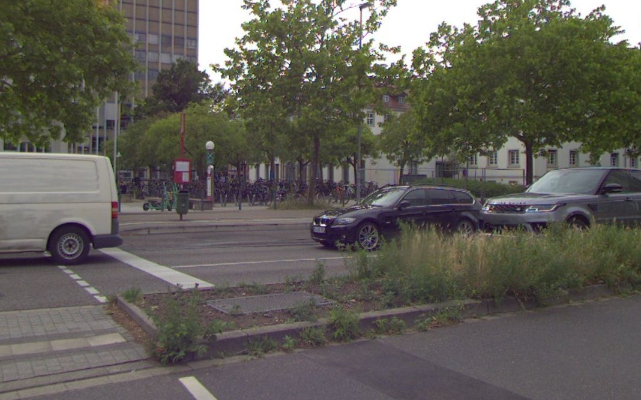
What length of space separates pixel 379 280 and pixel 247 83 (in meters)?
16.8

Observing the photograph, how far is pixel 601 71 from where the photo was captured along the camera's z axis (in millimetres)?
29279

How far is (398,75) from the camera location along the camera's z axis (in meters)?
24.3

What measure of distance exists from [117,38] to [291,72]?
8.41 meters

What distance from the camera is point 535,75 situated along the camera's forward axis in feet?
103

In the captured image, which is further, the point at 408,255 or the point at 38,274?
the point at 38,274

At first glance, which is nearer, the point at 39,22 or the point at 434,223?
the point at 434,223

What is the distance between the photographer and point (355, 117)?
907 inches

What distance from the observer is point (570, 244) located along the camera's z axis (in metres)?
8.67

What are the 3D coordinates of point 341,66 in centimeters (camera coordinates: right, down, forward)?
(80, -522, 2409)

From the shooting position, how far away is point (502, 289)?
22.8ft

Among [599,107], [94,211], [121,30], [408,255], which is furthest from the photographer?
[599,107]

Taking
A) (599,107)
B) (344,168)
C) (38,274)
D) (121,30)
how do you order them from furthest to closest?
(344,168) → (599,107) → (121,30) → (38,274)

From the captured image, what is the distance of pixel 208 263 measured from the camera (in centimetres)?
1000

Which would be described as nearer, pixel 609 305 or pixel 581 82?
pixel 609 305

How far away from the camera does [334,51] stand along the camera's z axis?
2914 centimetres

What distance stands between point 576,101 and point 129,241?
25.0 metres

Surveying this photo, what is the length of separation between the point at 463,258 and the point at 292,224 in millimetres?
11710

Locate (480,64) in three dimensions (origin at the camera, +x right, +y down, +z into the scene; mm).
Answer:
(7716, -6389, 29497)

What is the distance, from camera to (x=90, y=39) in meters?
19.1

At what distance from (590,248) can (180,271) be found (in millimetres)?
5824

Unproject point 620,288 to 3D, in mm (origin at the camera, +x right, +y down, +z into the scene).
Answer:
(3872, 1090, 8250)

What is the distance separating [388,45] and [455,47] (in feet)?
17.4
